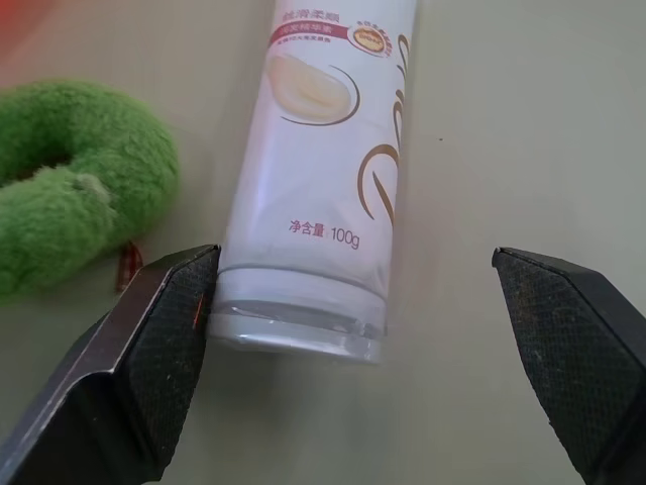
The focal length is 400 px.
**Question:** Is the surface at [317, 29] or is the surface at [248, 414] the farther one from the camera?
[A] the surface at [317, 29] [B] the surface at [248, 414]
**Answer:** [A] the surface at [317, 29]

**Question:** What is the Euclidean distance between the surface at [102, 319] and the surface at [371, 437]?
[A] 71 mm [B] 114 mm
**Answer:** [A] 71 mm

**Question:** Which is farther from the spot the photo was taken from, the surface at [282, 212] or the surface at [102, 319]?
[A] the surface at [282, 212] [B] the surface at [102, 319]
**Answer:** [A] the surface at [282, 212]

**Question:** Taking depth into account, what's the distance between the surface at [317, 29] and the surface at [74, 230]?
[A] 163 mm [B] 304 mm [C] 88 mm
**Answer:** [C] 88 mm

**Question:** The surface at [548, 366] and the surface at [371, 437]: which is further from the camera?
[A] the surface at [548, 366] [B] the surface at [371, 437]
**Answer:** [B] the surface at [371, 437]

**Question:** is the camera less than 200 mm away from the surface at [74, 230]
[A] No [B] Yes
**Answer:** [B] Yes

